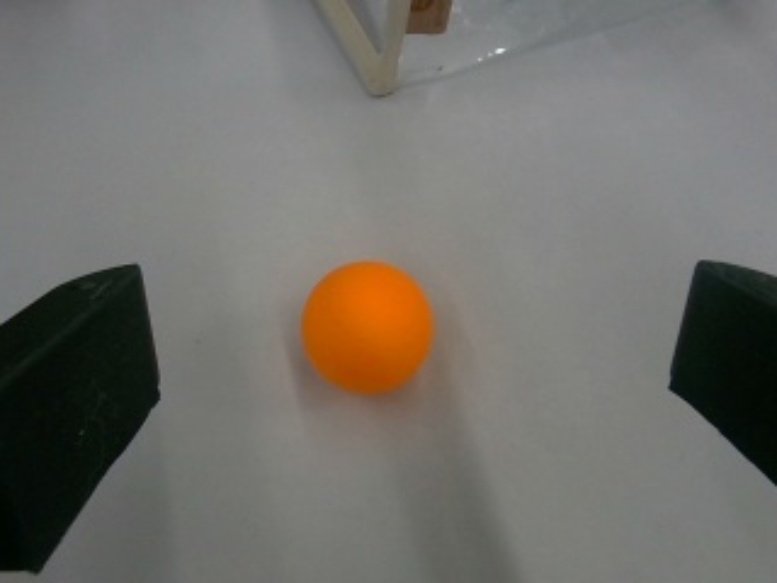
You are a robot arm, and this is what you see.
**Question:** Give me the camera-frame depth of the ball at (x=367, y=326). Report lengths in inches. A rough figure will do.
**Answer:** 6 in.

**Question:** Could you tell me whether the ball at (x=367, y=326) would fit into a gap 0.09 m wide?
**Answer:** Yes.

